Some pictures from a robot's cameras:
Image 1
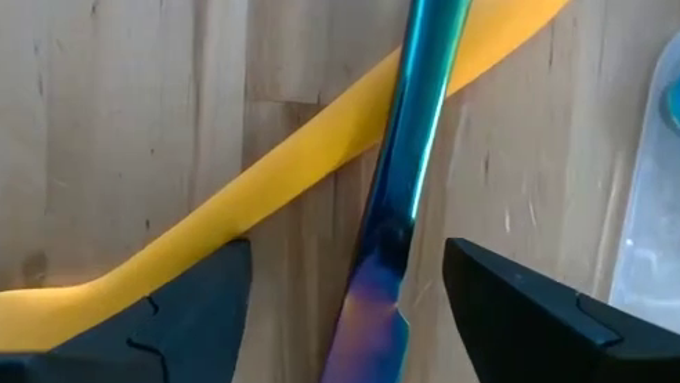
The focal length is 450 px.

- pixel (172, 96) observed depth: 0.090 meters
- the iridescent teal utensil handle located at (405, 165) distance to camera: 0.094 meters
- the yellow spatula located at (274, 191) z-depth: 0.092 meters
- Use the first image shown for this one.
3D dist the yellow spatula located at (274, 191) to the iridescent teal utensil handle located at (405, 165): 0.028 meters
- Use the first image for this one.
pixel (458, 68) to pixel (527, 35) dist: 0.019 meters
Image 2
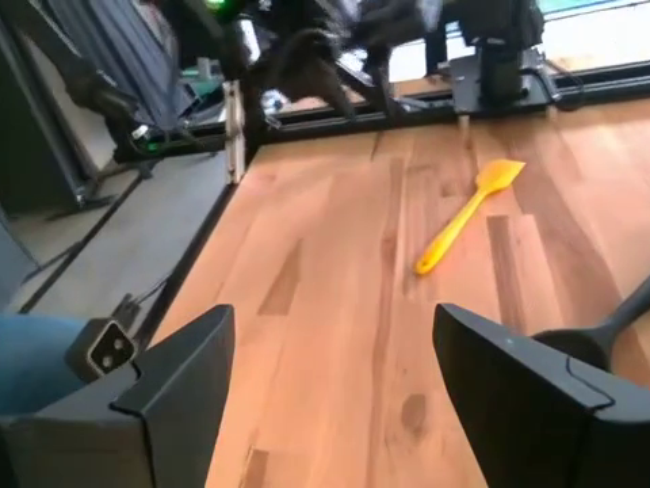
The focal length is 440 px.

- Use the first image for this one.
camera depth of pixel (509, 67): 0.103 meters
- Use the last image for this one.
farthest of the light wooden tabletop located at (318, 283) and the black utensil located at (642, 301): the light wooden tabletop
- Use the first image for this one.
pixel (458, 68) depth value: 0.096 meters
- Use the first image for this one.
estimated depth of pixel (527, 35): 0.100 meters
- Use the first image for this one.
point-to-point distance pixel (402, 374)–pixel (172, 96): 0.082 meters
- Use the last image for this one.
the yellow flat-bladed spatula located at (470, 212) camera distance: 0.464 meters
